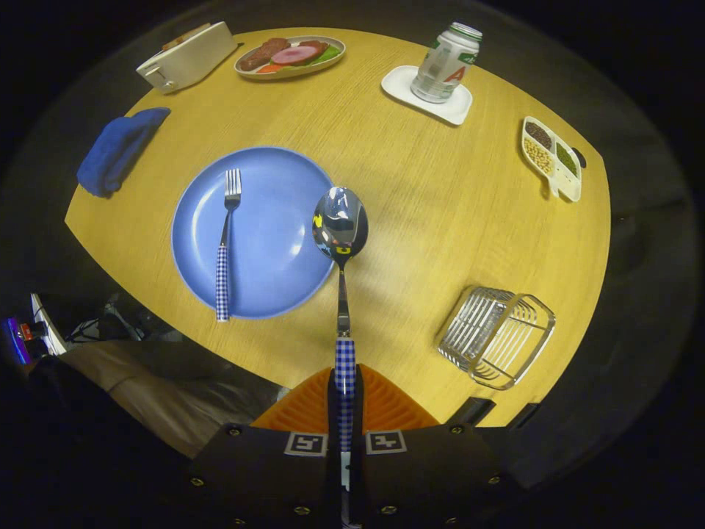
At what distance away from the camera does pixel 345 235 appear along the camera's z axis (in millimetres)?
158

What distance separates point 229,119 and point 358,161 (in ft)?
0.71

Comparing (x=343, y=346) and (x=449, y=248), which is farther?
(x=449, y=248)

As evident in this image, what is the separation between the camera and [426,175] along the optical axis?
0.906 ft

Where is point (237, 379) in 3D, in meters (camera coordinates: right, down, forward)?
(-0.215, 0.245, 0.366)

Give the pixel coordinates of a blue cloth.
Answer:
(117, 150)

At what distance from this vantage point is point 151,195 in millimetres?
251

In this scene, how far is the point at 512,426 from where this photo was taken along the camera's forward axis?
0.880 ft

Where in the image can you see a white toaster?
(187, 57)

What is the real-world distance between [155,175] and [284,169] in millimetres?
226

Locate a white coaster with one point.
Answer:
(400,87)

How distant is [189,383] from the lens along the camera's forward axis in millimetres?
271

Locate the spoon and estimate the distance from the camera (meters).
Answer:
(341, 242), 0.157 meters

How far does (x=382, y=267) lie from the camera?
27.1cm

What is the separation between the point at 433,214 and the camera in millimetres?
276

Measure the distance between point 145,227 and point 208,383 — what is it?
12.06 inches

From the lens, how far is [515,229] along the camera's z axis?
0.924 ft

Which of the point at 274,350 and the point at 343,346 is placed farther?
the point at 274,350

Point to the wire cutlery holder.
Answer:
[496,336]

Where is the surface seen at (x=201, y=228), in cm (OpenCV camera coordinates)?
(-17.9, -5.2, 24.4)

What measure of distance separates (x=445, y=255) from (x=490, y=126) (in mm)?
276

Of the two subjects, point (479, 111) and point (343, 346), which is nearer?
point (343, 346)

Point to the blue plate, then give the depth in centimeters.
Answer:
(272,250), 25.7 centimeters
